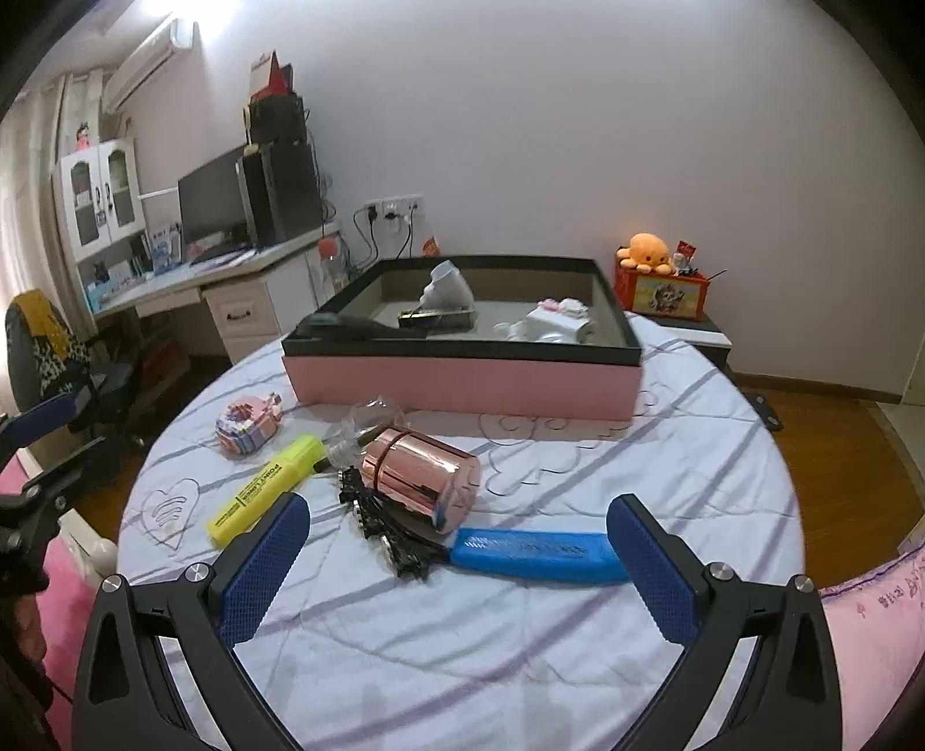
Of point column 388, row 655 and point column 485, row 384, point column 485, row 384 is higher.
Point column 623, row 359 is 2 inches above the table.
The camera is 6 inches above the table.
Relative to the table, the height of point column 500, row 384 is 1 inch.
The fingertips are 2 inches off the table.
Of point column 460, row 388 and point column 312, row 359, point column 312, row 359 is higher.
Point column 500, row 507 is 0 inches above the table.
